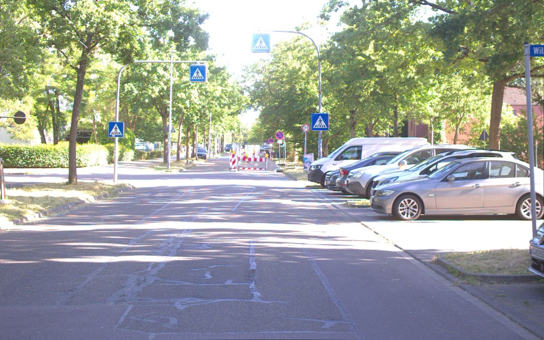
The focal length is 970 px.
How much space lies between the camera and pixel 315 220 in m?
21.2

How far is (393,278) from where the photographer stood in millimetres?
11868

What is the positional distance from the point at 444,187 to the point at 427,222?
103 cm

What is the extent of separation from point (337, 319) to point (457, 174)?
13476 mm

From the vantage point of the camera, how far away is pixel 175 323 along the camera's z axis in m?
8.63

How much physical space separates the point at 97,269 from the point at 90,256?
1.41 m

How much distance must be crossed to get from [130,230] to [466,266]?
7.88 m

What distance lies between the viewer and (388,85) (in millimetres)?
50860

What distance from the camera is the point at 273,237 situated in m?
17.0

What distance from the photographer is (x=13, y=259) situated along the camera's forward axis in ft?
45.3

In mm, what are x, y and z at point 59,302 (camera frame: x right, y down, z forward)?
(-2162, 1390, 9976)

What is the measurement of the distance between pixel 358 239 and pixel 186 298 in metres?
7.56

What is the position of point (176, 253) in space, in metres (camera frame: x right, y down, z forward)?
(-1.40, 1.29, 14.56)

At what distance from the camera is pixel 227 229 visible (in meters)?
18.6

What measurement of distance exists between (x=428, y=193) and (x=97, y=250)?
9.23 metres

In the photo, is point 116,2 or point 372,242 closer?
point 372,242

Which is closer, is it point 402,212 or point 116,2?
point 402,212

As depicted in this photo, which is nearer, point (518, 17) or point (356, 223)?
point (356, 223)

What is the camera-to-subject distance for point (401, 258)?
14.1 m

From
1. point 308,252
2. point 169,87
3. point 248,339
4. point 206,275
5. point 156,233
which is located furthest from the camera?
point 169,87

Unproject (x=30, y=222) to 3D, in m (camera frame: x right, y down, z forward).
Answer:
(-5.14, 1.19, 20.83)

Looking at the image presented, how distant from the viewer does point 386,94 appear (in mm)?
52009

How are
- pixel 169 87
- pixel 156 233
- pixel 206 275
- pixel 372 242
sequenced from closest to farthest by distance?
pixel 206 275 < pixel 372 242 < pixel 156 233 < pixel 169 87
